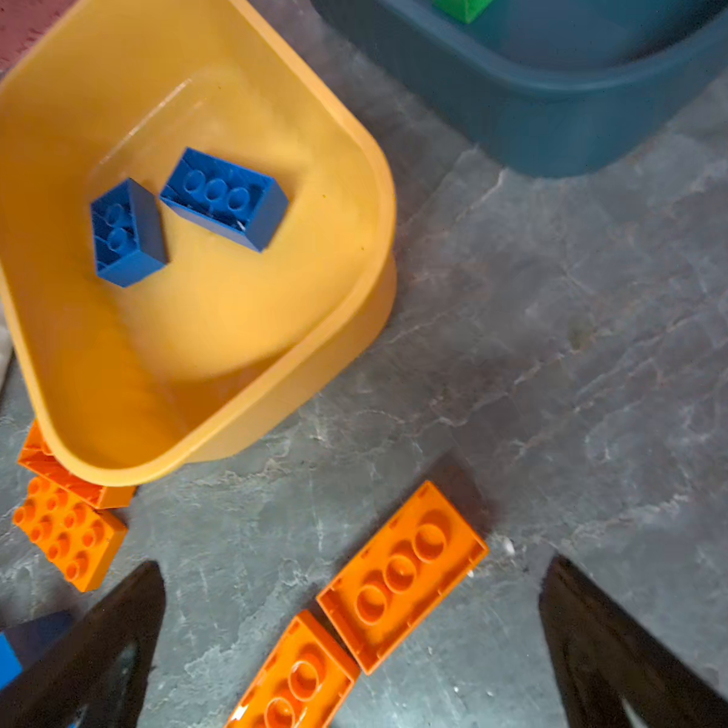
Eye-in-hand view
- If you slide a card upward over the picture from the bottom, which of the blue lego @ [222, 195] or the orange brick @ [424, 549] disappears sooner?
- the orange brick
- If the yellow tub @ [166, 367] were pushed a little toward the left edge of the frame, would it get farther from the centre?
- yes
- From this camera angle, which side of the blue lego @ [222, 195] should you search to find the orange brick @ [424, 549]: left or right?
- right
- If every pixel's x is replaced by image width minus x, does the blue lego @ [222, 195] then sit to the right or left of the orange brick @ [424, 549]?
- right
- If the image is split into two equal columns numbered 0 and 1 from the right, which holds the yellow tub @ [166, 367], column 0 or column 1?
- column 1
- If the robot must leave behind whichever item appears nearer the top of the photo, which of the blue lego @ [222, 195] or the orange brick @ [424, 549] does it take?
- the orange brick
